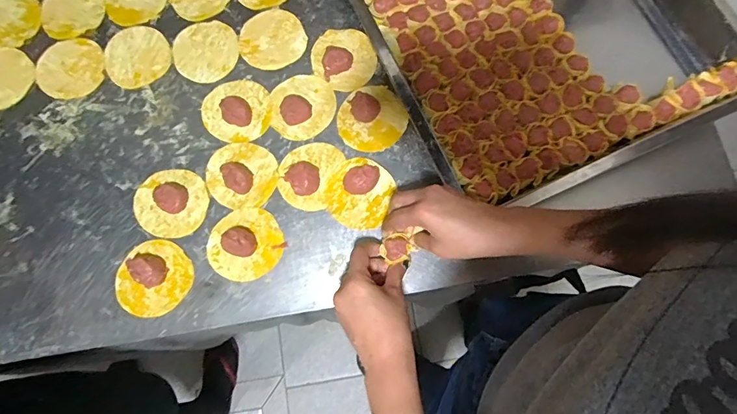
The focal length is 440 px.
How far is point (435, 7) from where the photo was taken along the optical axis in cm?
52.9

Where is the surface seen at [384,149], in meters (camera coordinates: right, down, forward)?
(0.019, -0.069, 0.521)

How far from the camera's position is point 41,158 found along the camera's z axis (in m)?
0.517

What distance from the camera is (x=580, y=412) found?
0.598 ft

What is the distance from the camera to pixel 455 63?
508 millimetres

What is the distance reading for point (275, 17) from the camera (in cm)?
55.9

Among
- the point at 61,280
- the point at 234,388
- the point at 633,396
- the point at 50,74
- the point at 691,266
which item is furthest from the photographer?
the point at 234,388

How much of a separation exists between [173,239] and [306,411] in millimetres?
893

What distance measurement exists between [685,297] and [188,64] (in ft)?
1.828

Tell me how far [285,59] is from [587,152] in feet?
1.234

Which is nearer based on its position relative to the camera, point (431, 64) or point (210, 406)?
point (431, 64)

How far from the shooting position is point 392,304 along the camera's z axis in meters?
0.412

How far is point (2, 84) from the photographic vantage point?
53.8cm

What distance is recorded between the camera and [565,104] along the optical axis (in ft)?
1.636

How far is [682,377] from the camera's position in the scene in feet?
0.550

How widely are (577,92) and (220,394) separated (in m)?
1.074

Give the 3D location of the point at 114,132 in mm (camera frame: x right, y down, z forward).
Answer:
(-306, -90, 524)

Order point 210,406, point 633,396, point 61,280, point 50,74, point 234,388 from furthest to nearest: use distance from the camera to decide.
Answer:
1. point 234,388
2. point 210,406
3. point 50,74
4. point 61,280
5. point 633,396

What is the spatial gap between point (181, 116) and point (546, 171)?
0.437 metres

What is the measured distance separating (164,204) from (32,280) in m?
0.166

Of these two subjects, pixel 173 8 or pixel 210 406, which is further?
pixel 210 406

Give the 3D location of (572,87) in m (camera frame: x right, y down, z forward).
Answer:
(0.234, -0.137, 0.501)
